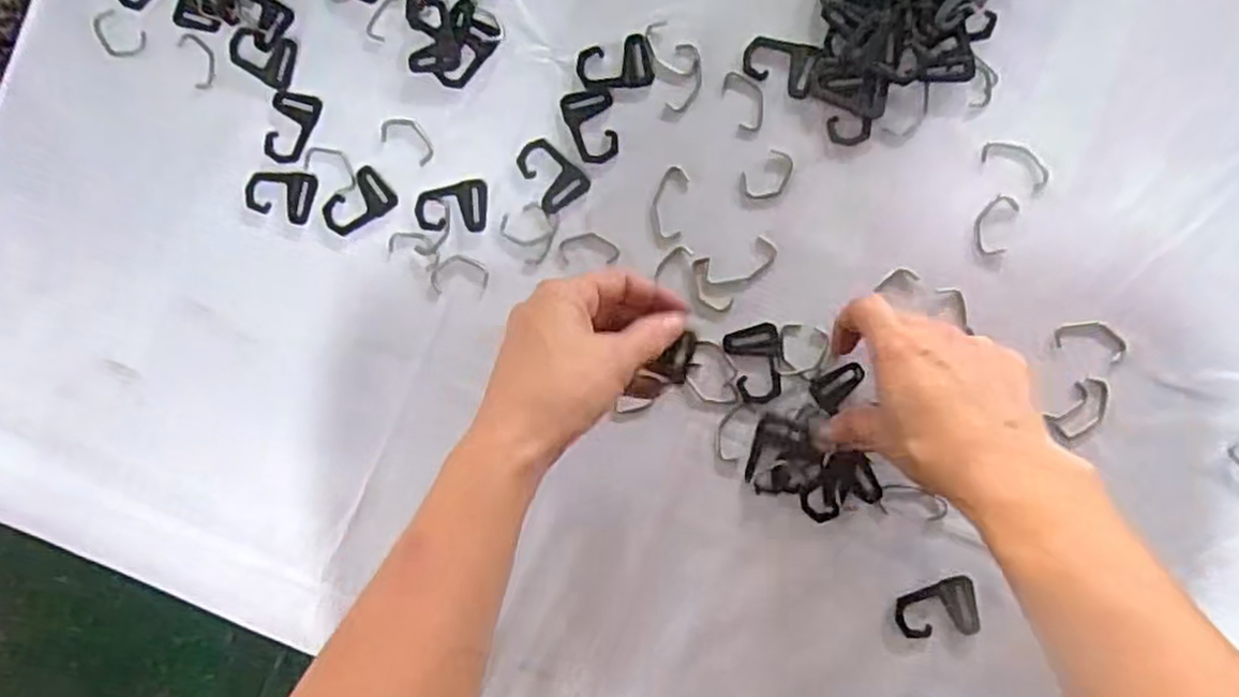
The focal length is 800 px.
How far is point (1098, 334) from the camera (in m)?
0.423
